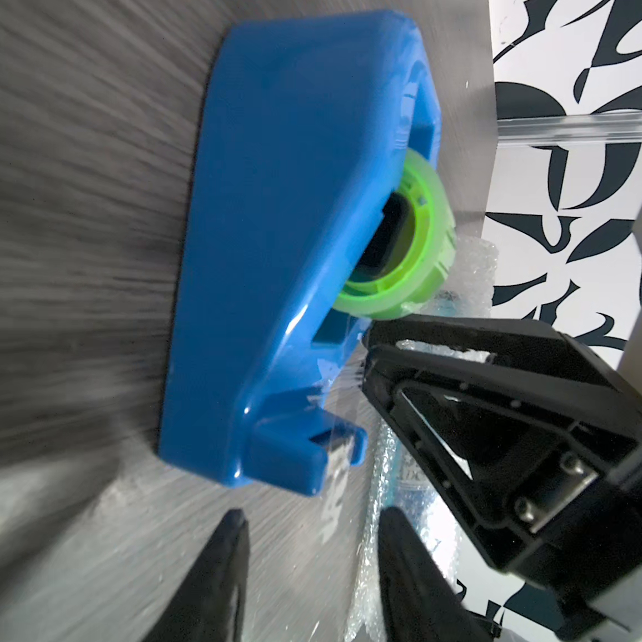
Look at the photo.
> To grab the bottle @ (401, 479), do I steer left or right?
Right, as far as I can tell.
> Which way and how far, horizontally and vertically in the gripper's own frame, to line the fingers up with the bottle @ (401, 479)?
Move the gripper 0.075 m right and 0.143 m down.
